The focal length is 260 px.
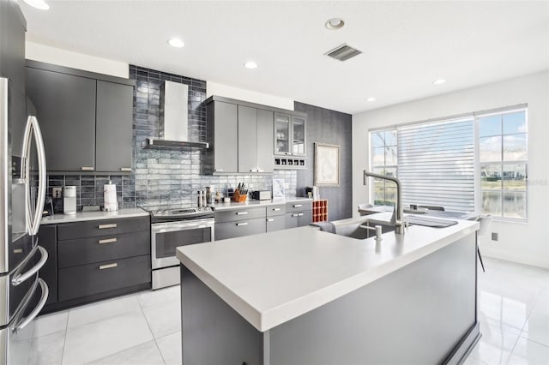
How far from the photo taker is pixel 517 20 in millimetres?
2422

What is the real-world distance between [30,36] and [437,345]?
436 centimetres

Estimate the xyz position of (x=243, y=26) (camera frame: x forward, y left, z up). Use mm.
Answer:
(2479, 297, 1485)

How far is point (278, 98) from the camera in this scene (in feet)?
15.4

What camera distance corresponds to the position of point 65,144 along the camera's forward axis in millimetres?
2689

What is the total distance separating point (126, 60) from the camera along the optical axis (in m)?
3.16

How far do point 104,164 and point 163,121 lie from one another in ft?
2.83

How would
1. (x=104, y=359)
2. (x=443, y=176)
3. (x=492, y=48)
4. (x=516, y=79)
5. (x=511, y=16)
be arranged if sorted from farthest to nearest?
(x=443, y=176) → (x=516, y=79) → (x=492, y=48) → (x=511, y=16) → (x=104, y=359)

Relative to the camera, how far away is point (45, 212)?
259 centimetres

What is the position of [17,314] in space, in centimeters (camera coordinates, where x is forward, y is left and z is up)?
(132, 130, -67)

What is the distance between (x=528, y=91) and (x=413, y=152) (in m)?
1.77

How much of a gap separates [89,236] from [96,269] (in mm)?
350

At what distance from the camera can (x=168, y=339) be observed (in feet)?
6.88

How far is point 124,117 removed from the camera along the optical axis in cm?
300

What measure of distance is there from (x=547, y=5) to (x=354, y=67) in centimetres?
175

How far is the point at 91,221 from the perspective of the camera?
260 centimetres

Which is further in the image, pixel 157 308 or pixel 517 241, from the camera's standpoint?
pixel 517 241

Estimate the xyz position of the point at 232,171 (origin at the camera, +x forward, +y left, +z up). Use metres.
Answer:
(3.80, 0.60, 0.16)

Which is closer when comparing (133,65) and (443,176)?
(133,65)

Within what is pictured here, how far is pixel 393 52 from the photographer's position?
302 cm

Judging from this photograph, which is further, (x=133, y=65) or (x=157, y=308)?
(x=133, y=65)

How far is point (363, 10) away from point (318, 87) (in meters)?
1.97

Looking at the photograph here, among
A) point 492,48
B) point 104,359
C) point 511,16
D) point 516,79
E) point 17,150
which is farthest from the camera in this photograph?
point 516,79
